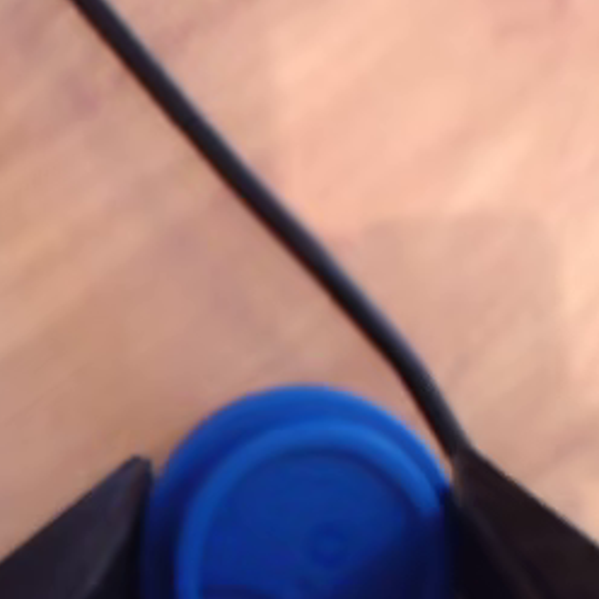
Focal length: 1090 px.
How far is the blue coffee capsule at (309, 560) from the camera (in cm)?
11.3
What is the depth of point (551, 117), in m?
0.182
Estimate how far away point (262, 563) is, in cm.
10.8
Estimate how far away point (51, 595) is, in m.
0.096
